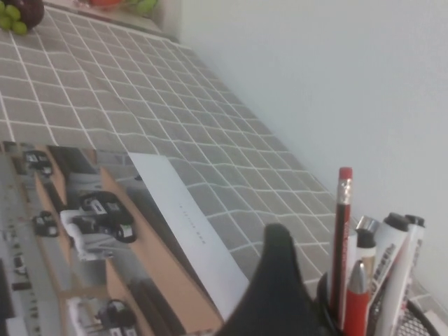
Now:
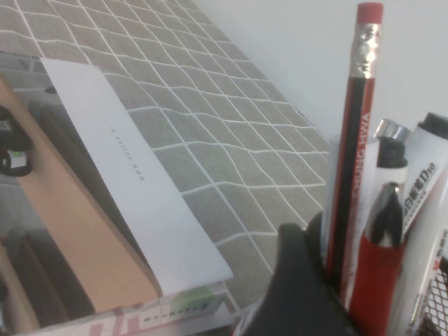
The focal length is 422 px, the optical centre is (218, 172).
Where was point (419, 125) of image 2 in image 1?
[384, 220]
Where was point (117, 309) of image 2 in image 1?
[198, 332]
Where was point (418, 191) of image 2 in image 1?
[385, 260]
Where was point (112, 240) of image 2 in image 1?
[190, 286]
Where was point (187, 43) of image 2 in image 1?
[223, 123]
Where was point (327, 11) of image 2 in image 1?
[336, 99]
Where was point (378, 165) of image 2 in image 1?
[357, 246]
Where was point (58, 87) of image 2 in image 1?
[142, 175]
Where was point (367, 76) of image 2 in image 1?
[346, 203]
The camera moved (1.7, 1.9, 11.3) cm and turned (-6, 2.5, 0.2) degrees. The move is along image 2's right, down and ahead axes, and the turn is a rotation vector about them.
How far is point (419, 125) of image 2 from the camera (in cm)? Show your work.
In image 1: (384, 220)
Lens distortion: small
Corrected for the turn = (384, 220) rotated by (6, -2.5, -0.2) degrees = (362, 175)
Shift in x = 362 - 419 = -57 px
Pixels from centre = 362 - 218 = 144 px
Depth = (focal length * move right - pixels from centre * move ahead) / shift = (422 * 1.7 - 144 * 11.3) / (-57) = (717.4 - 1627.2) / (-57) = -909.8 / (-57) = 16.0 cm
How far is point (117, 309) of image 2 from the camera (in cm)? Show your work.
In image 1: (198, 332)
Lens distortion: small
Corrected for the turn = (198, 332) rotated by (6, -2.5, -0.2) degrees = (181, 284)
Shift in x = 181 - 117 = 64 px
Pixels from centre = 181 - 218 = -37 px
Depth = (focal length * move right - pixels from centre * move ahead) / shift = (422 * 1.7 - (-37) * 11.3) / 64 = (717.4 - (-418.1)) / 64 = 1135.5 / 64 = 17.7 cm
